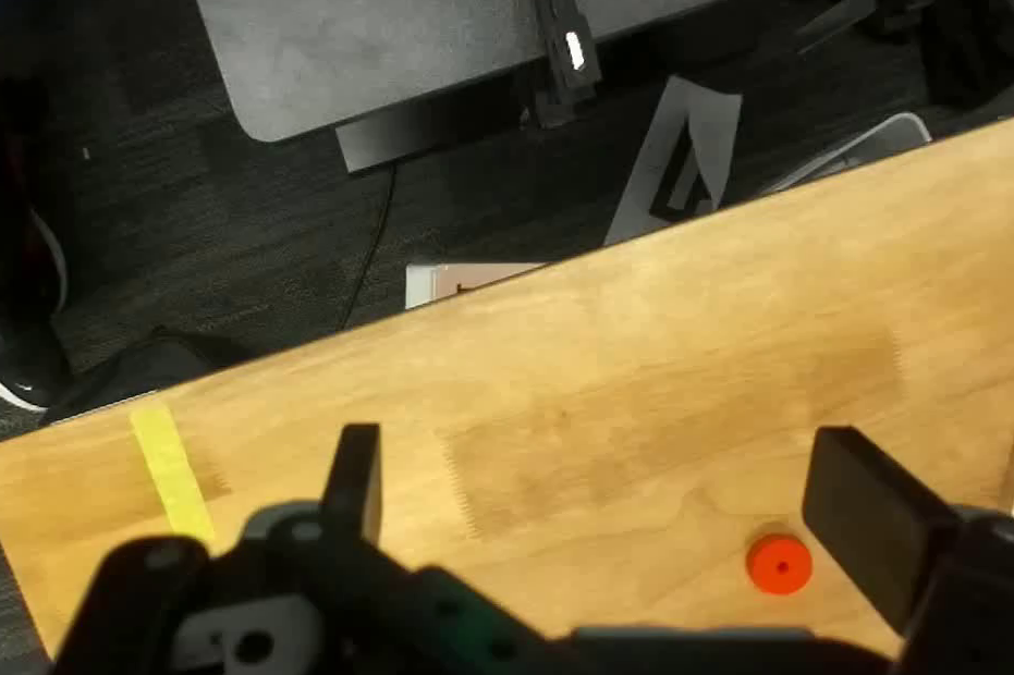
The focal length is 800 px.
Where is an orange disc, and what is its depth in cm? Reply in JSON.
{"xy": [781, 556], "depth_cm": 47.7}
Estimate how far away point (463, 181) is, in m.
1.203
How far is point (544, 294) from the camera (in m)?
0.466
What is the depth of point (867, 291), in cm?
46.4
